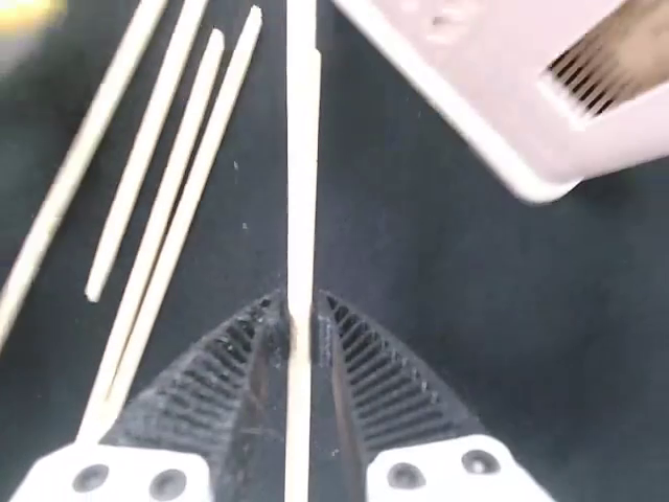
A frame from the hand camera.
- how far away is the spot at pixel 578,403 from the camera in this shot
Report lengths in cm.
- 20.0cm
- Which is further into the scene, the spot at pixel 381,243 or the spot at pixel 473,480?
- The spot at pixel 381,243
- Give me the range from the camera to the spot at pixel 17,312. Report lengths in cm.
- 18.3cm
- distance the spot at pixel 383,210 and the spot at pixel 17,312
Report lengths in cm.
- 14.9cm
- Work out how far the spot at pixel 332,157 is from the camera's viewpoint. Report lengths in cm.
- 19.7cm
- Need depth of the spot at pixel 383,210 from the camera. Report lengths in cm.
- 19.7cm
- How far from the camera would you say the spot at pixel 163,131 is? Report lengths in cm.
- 19.2cm
